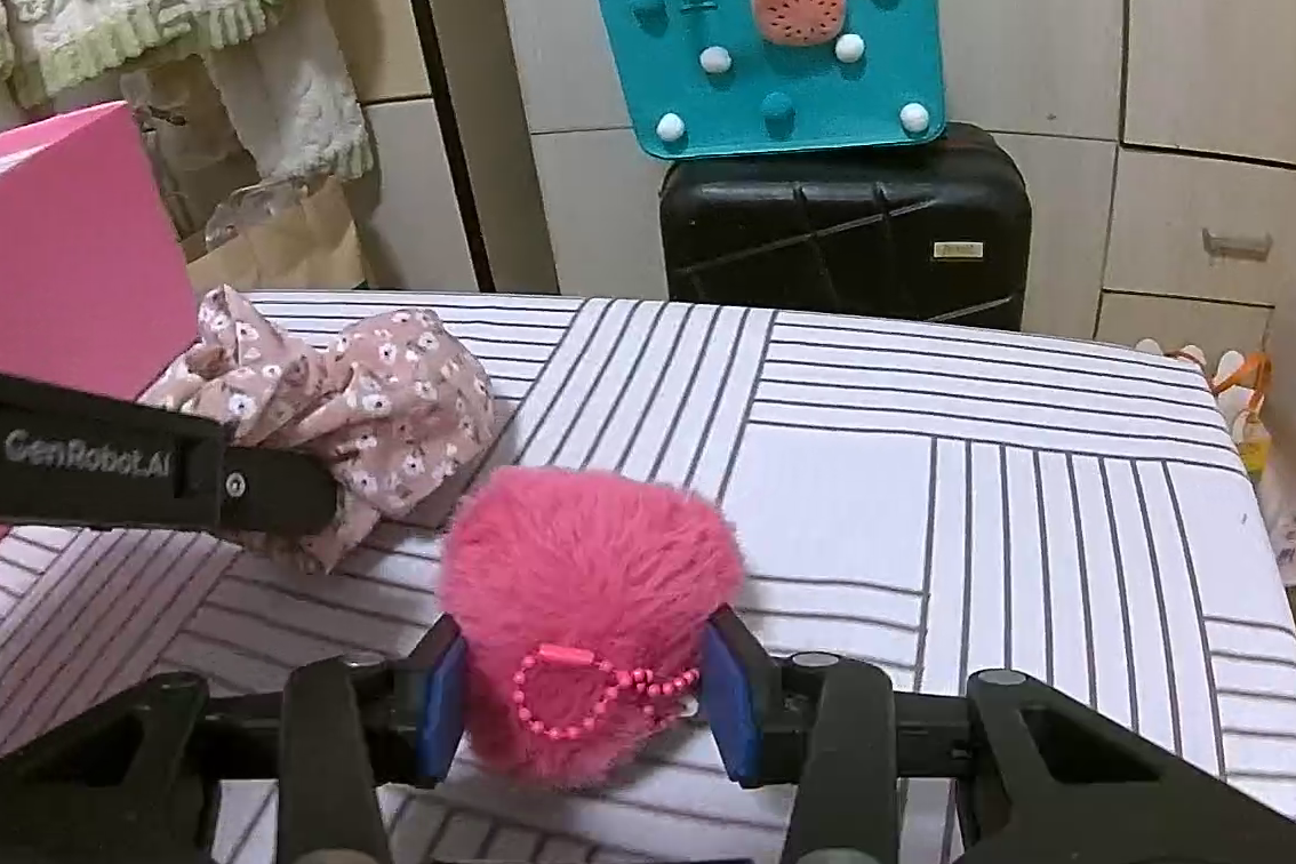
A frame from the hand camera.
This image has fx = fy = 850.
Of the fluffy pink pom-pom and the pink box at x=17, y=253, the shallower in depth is the fluffy pink pom-pom.
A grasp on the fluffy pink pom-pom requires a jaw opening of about 1.9 inches.
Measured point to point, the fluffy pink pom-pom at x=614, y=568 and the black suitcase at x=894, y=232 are 25.1 inches apart.
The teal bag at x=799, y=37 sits 25.1 inches from the camera.
